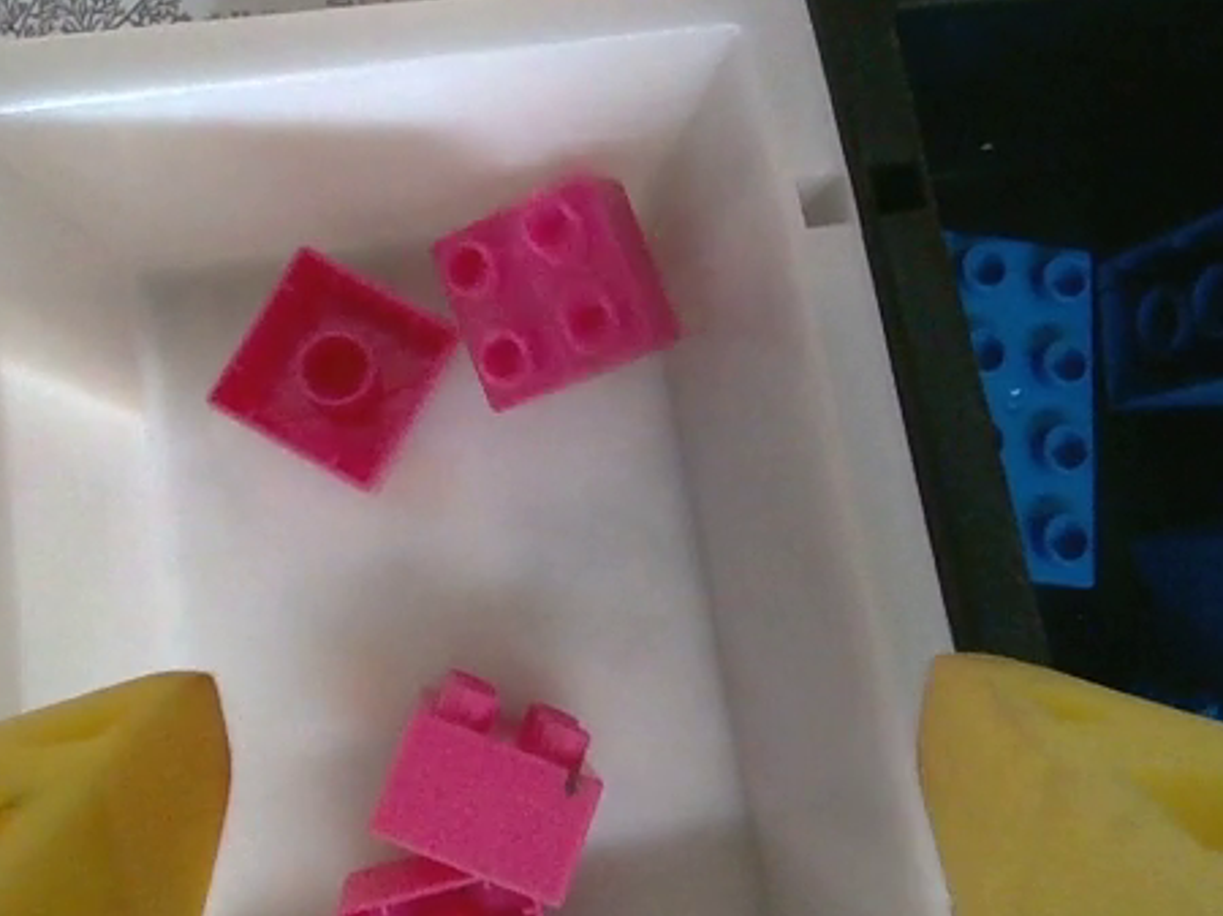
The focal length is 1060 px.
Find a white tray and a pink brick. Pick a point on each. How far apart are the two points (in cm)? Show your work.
White tray: at (680, 547), depth ≈ 20.3 cm
Pink brick: at (553, 281), depth ≈ 17.3 cm
Difference in the image plane ≈ 5.5 cm
Depth difference = 20.3 - 17.3 = 3.0 cm
Total distance = sqrt(difference in the image plane^2 + depth difference^2) = sqrt(5.5^2 + 3.0^2) = 6.3 cm
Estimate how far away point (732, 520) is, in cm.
18.0
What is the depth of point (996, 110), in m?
0.185
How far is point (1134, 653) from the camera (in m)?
0.206
